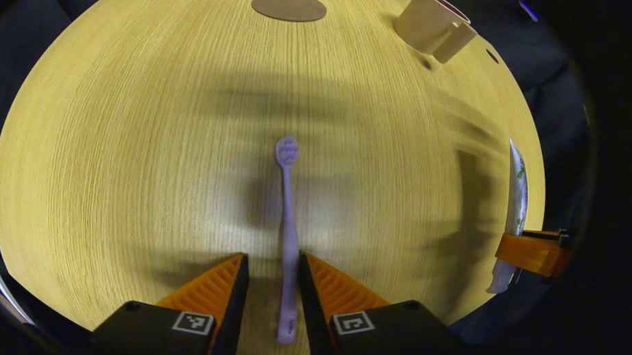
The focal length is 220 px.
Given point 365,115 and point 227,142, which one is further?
point 365,115

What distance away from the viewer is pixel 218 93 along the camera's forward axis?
11.9 centimetres

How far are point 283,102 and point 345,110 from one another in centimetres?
4.2

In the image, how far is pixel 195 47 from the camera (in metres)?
0.12

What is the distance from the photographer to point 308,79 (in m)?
0.14

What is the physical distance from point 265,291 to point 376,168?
112 millimetres

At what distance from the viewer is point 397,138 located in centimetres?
15.2

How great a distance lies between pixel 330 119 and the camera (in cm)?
13.8

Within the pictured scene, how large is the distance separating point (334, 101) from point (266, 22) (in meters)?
0.10

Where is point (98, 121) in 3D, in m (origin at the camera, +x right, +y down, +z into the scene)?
(-0.149, -0.045, 0.090)

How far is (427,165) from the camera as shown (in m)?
0.16

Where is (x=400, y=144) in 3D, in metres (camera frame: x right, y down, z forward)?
(0.063, -0.027, 0.152)

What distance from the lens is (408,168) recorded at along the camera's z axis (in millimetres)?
150

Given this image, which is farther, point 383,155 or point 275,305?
point 383,155

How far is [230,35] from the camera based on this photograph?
12.7 cm

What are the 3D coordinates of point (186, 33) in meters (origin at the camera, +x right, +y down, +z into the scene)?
(-0.099, -0.135, 0.117)

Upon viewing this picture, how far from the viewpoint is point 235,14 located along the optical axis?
0.13 m

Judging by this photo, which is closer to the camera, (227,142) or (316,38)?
(227,142)

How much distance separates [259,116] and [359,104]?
2.83 inches
